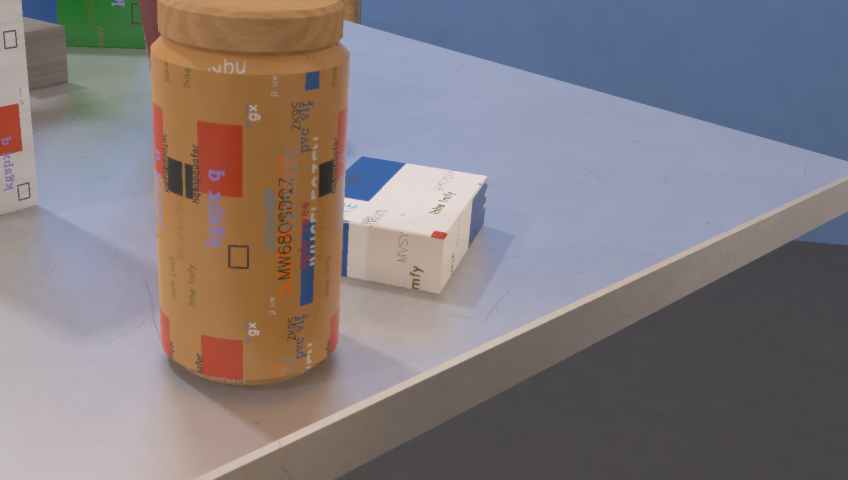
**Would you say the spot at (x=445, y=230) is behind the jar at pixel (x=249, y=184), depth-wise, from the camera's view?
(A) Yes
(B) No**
(A) Yes

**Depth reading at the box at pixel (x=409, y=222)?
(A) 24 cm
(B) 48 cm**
(B) 48 cm

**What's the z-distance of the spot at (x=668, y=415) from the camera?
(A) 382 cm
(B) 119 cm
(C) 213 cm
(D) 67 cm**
(C) 213 cm

